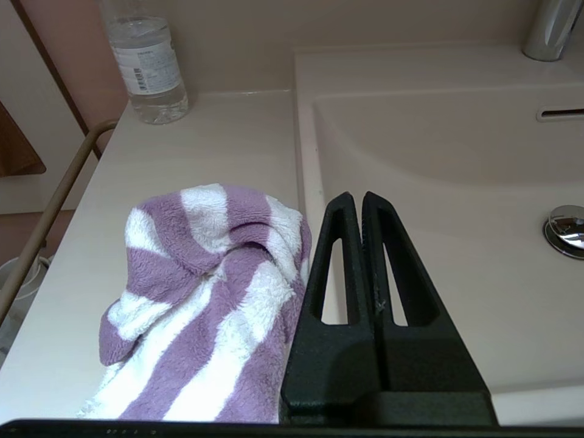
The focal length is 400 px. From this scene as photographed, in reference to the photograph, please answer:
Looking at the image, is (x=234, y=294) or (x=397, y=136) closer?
(x=234, y=294)

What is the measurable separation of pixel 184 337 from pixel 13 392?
0.144 meters

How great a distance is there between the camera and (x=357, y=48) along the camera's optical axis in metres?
0.493

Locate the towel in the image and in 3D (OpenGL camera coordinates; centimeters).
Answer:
(207, 292), at (-5.1, -4.5, -24.7)

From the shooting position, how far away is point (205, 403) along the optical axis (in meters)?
0.202

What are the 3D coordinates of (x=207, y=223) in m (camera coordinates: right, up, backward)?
(-0.054, -0.003, -0.257)

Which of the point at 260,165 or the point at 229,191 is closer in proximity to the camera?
the point at 229,191

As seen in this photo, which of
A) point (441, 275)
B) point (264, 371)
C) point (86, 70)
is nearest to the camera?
point (264, 371)

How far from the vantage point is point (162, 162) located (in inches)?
17.63

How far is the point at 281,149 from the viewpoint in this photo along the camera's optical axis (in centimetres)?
44.8

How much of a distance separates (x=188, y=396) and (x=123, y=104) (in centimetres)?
45.1

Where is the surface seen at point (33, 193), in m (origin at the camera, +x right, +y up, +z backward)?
(-0.400, 0.039, -0.642)

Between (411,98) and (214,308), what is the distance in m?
0.323

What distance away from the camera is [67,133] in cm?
57.2

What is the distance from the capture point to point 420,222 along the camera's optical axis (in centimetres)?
42.1

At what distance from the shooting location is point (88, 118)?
566mm

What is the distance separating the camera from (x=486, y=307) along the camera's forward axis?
34.7 cm

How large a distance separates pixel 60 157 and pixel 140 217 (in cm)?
43.2
